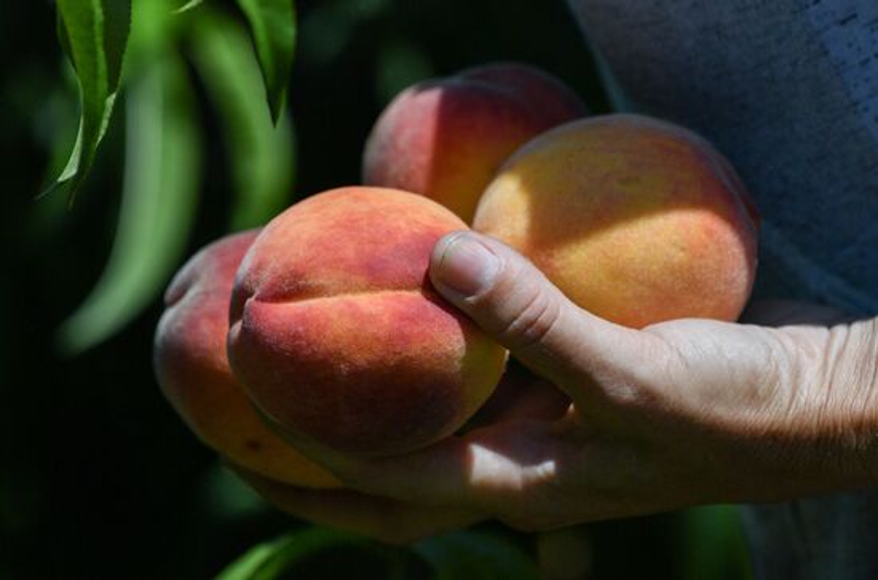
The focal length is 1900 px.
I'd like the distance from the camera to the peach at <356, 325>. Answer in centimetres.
About 46.6cm
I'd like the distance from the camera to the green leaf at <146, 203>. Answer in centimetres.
About 67.3cm
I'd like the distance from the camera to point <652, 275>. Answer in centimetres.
About 49.1cm
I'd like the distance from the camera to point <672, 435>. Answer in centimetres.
About 49.2cm
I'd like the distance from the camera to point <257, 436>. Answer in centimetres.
About 51.7cm
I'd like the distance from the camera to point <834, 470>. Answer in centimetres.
About 50.4cm
